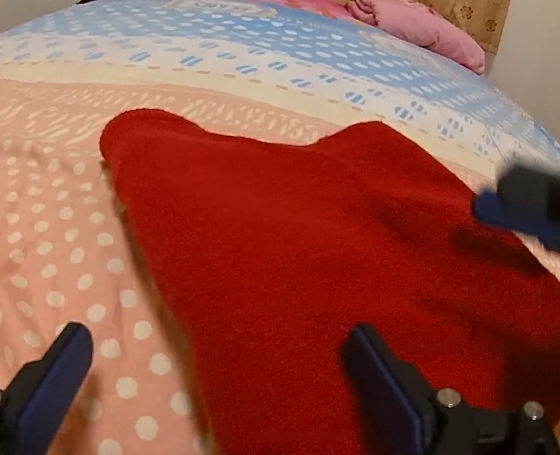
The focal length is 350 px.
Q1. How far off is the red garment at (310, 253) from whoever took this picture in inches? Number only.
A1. 5.6

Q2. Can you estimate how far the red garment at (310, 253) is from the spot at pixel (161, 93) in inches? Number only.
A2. 10.6

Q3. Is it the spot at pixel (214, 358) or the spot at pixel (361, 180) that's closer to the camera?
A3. spot at pixel (214, 358)

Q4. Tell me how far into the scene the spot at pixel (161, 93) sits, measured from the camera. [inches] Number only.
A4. 12.6

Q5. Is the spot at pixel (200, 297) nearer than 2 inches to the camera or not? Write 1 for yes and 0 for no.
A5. 0

